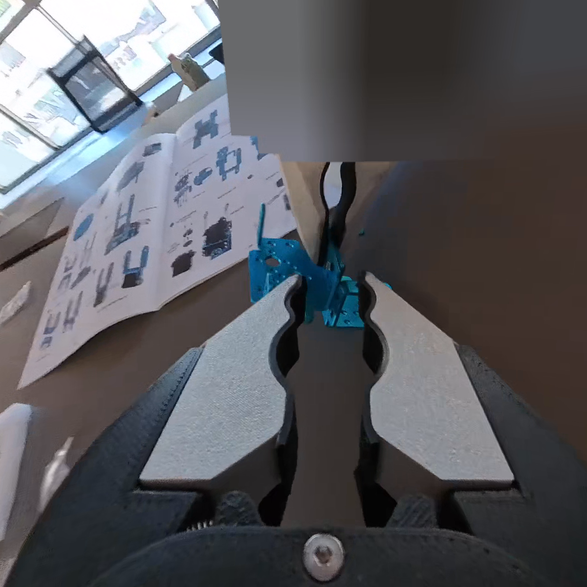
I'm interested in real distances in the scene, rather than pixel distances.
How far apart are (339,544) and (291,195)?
145mm

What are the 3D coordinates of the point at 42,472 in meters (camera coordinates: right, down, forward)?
(-0.197, 0.145, 0.305)

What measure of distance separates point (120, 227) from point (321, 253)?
0.31 m

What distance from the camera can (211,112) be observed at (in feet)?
1.50

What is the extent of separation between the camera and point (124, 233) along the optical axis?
40.1 cm

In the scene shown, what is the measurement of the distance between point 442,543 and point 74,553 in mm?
56

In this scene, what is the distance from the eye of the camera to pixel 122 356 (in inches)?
12.55

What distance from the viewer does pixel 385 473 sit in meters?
0.07

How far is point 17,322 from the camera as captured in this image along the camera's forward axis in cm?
49.8

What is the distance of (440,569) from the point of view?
4.5 cm

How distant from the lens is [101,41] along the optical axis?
3384 mm

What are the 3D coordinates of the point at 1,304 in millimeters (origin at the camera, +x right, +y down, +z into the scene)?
(-413, 18, 569)

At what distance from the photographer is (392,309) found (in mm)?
107

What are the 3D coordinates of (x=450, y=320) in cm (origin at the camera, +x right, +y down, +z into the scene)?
(7.9, 1.4, 16.6)

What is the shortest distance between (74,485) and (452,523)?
67 mm

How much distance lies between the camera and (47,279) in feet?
1.67
